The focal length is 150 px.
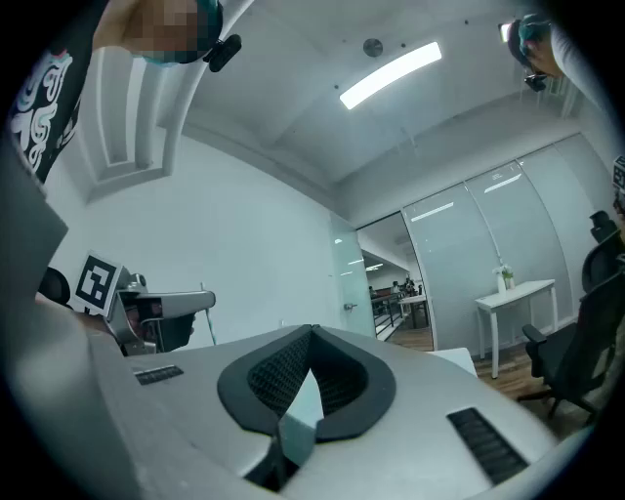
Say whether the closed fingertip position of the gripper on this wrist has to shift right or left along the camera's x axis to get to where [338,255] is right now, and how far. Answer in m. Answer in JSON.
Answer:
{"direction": "right", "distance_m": 0.358}

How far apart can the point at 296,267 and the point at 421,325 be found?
3.954m

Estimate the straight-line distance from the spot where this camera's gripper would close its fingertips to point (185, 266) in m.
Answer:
1.023

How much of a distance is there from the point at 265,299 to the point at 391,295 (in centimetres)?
360.7

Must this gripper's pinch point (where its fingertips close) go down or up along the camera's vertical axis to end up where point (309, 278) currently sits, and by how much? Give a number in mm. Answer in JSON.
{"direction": "down", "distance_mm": 248}

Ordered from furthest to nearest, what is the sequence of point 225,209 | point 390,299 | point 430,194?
1. point 390,299
2. point 430,194
3. point 225,209

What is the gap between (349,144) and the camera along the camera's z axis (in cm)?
209.4

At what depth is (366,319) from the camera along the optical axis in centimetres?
201.5

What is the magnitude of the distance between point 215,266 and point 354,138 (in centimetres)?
257.1

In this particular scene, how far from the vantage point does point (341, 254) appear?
6.757ft

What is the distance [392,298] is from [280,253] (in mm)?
3572

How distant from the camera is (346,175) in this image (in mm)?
2717

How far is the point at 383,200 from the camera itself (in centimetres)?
238.6

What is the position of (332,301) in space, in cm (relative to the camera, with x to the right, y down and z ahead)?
(22.9, 59.7, 164.7)

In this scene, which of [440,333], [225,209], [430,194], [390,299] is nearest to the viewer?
[225,209]

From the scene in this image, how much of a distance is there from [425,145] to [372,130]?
1074 millimetres

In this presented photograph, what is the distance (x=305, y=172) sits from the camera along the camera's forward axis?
92.86 inches

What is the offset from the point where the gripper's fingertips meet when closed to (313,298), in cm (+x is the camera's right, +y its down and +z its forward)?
(2.0, 44.5, 136.2)

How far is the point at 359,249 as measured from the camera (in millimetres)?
2539

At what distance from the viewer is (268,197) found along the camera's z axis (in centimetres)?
143.7

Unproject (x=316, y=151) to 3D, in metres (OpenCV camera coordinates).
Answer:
(0.070, -1.644, 2.212)

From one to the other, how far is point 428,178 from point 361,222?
1364 mm

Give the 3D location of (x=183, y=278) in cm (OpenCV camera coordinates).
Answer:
(-79.2, 17.8, 72.4)

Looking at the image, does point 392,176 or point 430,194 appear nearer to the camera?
point 430,194

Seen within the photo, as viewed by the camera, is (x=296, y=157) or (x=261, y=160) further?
(x=296, y=157)

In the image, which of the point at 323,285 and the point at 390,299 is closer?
the point at 323,285

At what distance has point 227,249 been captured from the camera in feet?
3.256
